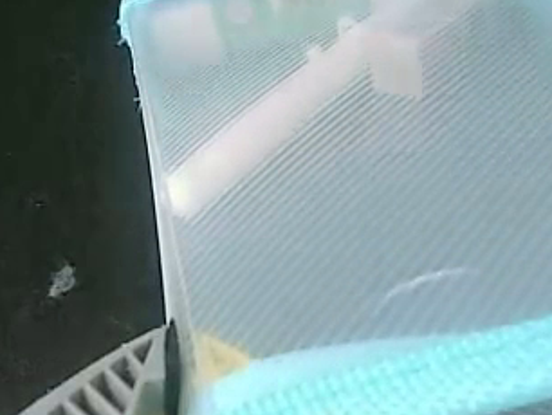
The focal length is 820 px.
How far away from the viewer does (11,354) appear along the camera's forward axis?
0.28 metres

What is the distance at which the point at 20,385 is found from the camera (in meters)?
0.28

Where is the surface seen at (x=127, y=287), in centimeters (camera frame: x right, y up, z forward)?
(-5.2, -2.8, 28.4)

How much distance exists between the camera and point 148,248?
28.3 cm

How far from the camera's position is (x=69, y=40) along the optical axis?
283 millimetres

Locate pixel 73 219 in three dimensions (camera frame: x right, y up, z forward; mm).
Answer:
(-71, -4, 284)

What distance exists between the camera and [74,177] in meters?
0.28

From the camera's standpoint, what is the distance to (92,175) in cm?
28.3

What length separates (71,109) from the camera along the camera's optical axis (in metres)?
0.28

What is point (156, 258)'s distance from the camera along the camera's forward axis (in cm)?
28.3

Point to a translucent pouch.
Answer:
[459,204]
